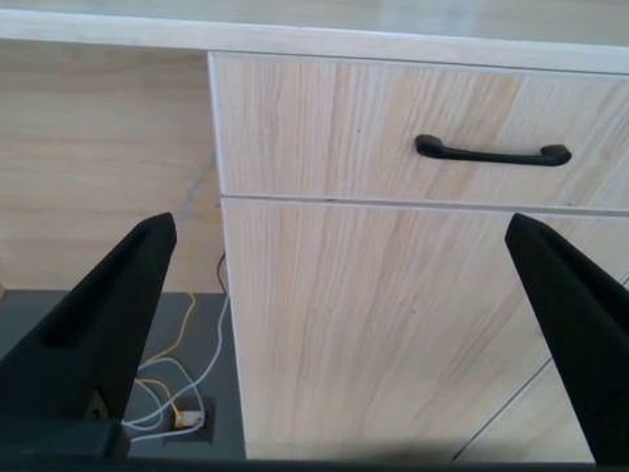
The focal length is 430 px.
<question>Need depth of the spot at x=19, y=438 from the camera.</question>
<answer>61 mm</answer>
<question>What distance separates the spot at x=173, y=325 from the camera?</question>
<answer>1127 mm</answer>
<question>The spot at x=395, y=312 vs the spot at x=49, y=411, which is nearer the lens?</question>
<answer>the spot at x=49, y=411</answer>
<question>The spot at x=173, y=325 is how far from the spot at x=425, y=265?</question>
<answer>853 mm</answer>
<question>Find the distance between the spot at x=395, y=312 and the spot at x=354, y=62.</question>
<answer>307 mm</answer>
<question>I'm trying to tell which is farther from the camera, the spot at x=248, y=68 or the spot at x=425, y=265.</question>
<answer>the spot at x=425, y=265</answer>
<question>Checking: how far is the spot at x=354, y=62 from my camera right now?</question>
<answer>311 mm</answer>
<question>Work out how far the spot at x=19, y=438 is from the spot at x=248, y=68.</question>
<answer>287 mm</answer>
